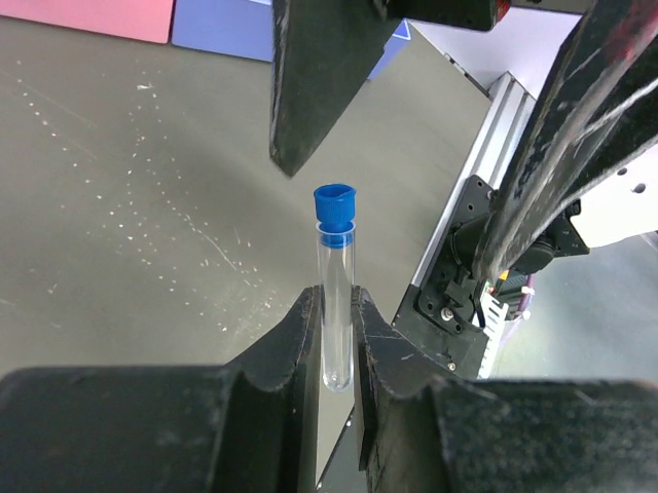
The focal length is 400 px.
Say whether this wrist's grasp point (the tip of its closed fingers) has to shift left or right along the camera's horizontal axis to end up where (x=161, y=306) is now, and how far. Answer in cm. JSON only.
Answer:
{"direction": "left", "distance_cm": 13.4}

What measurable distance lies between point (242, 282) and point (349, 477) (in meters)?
0.187

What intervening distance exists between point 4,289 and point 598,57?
1.111ft

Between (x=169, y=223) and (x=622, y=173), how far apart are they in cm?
34.7

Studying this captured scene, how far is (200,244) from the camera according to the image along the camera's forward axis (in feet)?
1.094

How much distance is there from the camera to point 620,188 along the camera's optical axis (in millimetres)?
290

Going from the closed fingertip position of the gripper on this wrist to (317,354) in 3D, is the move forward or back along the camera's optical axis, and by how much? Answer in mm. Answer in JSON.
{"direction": "back", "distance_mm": 40}

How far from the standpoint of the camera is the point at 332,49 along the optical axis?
0.437ft

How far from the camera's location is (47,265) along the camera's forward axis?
0.281 m

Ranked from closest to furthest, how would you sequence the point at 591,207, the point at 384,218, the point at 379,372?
the point at 379,372
the point at 591,207
the point at 384,218

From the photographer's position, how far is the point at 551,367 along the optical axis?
0.478 m

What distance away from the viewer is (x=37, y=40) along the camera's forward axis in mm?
316

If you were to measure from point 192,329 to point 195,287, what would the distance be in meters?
0.033

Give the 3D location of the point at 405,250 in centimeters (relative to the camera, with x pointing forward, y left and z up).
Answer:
(42.9, -7.6, -0.3)

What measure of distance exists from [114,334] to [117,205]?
99mm

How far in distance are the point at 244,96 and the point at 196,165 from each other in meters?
0.091

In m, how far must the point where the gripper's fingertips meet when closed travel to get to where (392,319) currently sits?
0.261

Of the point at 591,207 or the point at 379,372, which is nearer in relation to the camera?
the point at 379,372

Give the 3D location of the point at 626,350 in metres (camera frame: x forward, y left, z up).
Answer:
(0.551, -0.406, -0.144)

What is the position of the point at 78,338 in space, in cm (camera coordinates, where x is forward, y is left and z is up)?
(27.8, 17.9, -6.4)

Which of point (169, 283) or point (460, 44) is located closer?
point (169, 283)

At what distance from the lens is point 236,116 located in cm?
37.9

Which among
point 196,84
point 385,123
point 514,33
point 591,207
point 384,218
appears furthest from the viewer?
point 514,33

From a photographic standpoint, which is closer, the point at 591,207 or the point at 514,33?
the point at 591,207

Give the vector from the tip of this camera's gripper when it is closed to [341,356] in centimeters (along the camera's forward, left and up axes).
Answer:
(1.3, -0.2, -2.5)

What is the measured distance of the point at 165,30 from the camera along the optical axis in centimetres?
34.5

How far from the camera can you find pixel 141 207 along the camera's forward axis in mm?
320
